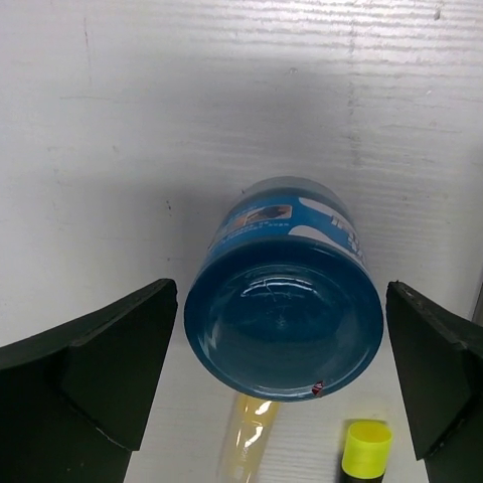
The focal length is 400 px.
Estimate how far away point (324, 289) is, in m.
0.121
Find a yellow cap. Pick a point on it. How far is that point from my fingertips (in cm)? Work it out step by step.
Where the fingertips would meet: pixel (279, 289), depth ≈ 14.9 cm
Yellow cap: pixel (368, 438), depth ≈ 23.0 cm
Forward = object depth − fingertip depth = 23.0 − 14.9 = 8.1 cm
Right of the fingertips ≈ 5.0 cm
Down from the fingertips ≈ 9.6 cm
Distance = √(forward² + right² + down²) = √(8.1² + 5.0² + 9.6²) = 13.5 cm
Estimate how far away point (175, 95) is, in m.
0.163
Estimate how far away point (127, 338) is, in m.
0.109
